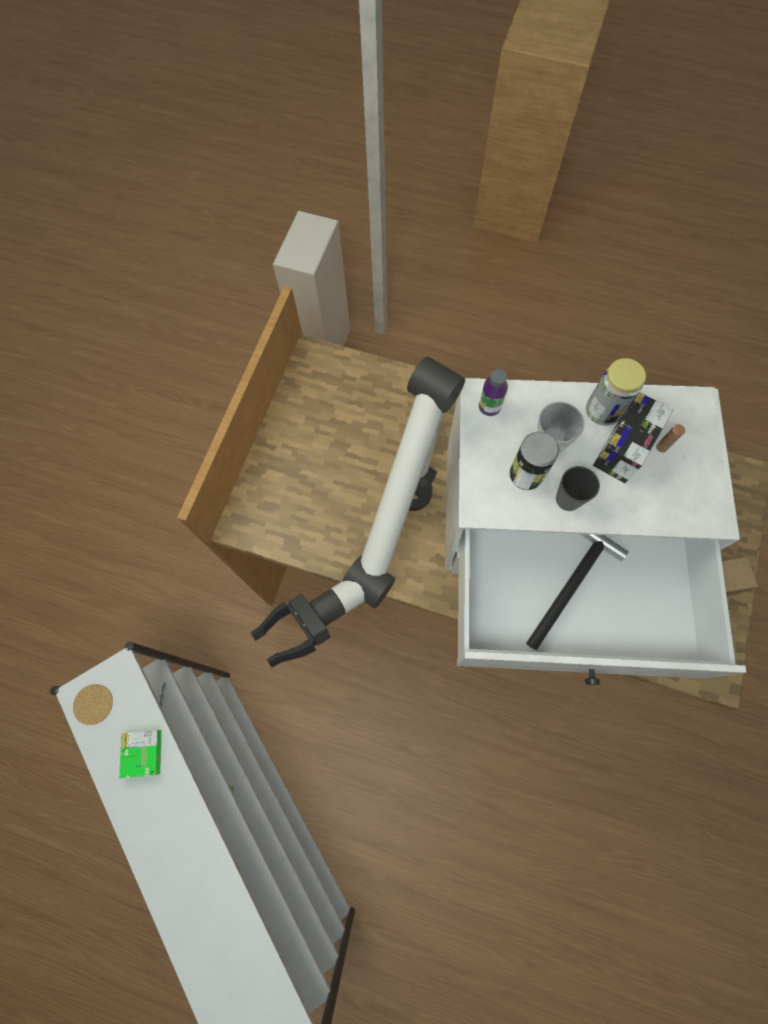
The bottle seen at [493, 393] sits 1.1 m from the camera.
Point [244, 833] sits 1.4 m from the camera.
The camera is separated from point [331, 496] by 1.5 m.
The box seen at [633, 438] is at a depth of 1.1 m.
From the viewpoint of this photo, the cup seen at [577, 488] is 1.1 m away.
